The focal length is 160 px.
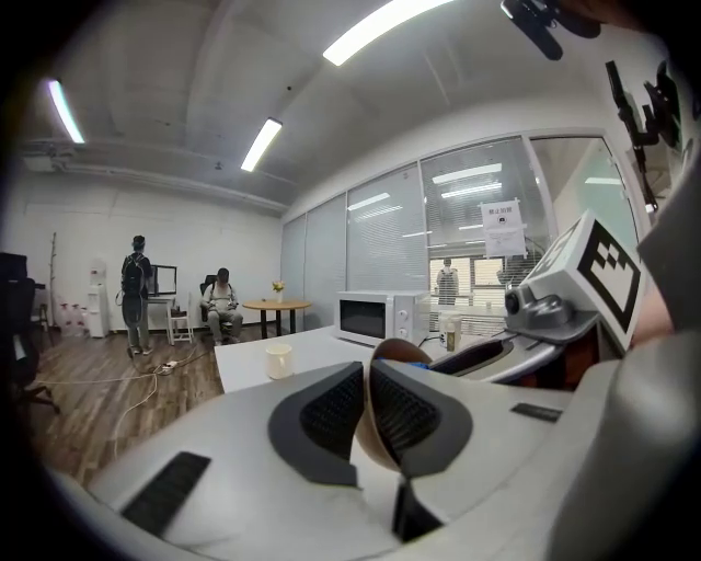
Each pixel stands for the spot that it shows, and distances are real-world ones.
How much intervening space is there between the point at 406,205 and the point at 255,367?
1.825 m

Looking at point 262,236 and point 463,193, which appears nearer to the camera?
point 463,193

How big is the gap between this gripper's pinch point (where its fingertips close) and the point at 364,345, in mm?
706

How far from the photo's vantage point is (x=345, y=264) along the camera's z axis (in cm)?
220.7

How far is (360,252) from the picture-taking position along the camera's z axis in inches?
80.61

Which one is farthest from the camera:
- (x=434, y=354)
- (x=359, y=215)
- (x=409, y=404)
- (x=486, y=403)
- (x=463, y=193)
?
(x=359, y=215)

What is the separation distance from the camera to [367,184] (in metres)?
2.055

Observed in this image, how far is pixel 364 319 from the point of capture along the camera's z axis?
0.753 meters

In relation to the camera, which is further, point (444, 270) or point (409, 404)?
point (444, 270)

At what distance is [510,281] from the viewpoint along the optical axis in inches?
41.12

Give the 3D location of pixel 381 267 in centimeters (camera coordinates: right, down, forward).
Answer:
(22.7, -8.5, 184.4)

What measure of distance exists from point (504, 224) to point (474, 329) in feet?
2.969

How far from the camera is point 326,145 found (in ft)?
8.581

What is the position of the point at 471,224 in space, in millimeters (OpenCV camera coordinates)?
(957, -448, 1253)

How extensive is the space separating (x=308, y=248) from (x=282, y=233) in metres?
1.397

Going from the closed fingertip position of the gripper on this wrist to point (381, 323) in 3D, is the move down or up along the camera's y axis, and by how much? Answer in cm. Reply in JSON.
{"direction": "down", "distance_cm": 15.7}

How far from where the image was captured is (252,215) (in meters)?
3.193

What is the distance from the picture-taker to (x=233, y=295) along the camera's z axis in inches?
91.03

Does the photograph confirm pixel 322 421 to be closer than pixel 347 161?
Yes

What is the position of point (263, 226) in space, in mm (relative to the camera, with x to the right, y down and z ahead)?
(-2256, -1131, 3383)

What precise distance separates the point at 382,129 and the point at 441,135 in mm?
957

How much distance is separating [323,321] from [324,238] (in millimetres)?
1306

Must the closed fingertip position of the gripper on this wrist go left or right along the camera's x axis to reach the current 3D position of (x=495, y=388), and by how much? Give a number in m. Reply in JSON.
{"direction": "right", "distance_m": 0.048}

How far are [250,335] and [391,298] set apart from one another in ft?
9.853

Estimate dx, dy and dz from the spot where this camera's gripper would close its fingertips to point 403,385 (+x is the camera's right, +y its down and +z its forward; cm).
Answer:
(1.3, 0.1, -3.9)

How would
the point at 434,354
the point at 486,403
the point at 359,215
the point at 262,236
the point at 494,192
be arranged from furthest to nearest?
the point at 262,236 > the point at 359,215 > the point at 494,192 > the point at 434,354 > the point at 486,403

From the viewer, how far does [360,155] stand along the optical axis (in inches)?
85.32
